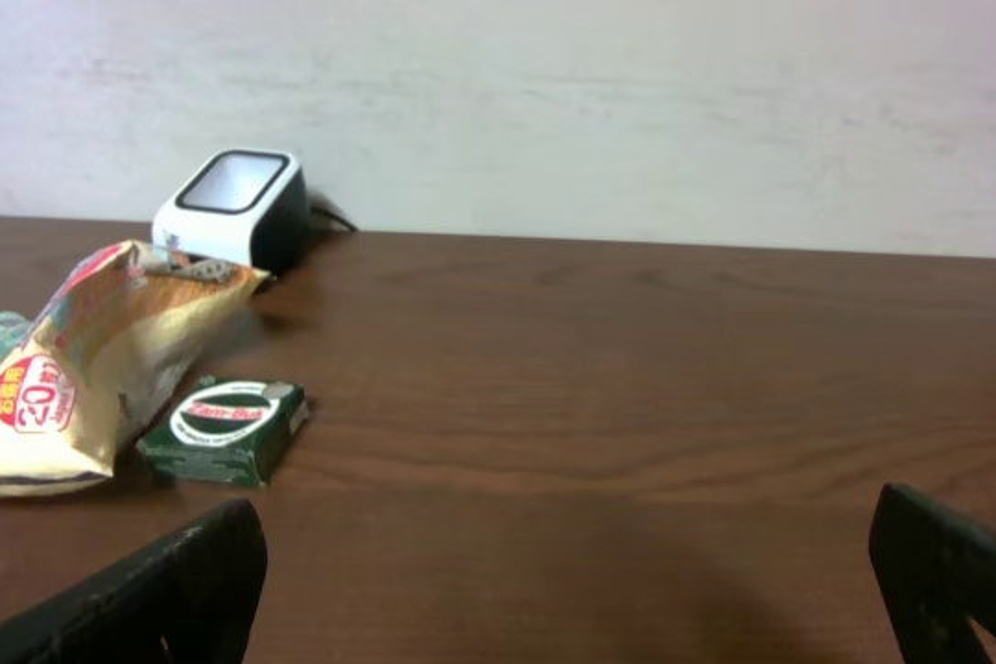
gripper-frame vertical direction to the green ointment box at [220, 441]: down
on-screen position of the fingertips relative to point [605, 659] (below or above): above
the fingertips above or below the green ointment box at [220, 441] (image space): below
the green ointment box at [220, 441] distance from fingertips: 280 mm
